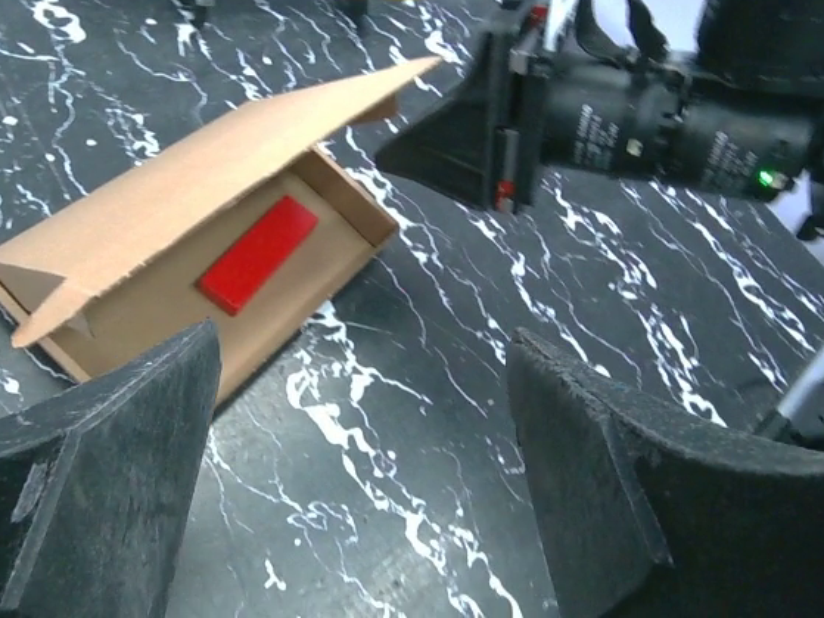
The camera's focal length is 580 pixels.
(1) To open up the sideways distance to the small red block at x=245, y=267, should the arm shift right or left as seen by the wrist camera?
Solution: right
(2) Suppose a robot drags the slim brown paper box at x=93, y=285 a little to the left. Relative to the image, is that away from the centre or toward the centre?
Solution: away from the centre
